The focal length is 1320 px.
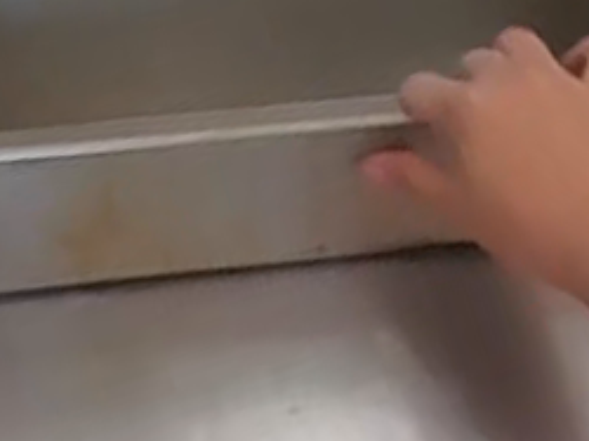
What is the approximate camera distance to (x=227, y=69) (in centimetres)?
64.4

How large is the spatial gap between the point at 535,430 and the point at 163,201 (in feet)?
0.64

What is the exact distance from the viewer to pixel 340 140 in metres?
0.56

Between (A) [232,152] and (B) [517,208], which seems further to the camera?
(A) [232,152]

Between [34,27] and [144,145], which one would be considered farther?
[34,27]

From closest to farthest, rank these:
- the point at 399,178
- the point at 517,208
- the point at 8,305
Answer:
1. the point at 517,208
2. the point at 399,178
3. the point at 8,305

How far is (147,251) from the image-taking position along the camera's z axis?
1.864 ft

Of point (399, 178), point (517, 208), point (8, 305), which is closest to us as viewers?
point (517, 208)

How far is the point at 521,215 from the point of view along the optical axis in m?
0.47

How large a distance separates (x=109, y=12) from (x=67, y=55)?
0.097ft

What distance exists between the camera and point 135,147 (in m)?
0.54

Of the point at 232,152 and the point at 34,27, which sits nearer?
the point at 232,152

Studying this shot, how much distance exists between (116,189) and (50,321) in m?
0.08

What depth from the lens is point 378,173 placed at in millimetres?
541

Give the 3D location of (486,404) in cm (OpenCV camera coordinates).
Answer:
(8.8, 8.4, 60.3)

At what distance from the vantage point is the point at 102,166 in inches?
21.31

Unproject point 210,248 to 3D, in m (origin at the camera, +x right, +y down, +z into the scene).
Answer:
(-0.036, 0.012, 0.572)

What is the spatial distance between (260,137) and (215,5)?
0.367 feet

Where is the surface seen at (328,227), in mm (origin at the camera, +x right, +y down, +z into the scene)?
(15, 3, 582)

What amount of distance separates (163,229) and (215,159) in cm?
4.0

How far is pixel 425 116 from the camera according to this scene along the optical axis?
52.5 cm

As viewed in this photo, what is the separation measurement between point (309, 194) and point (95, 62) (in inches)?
5.45

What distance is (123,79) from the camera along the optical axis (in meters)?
0.64
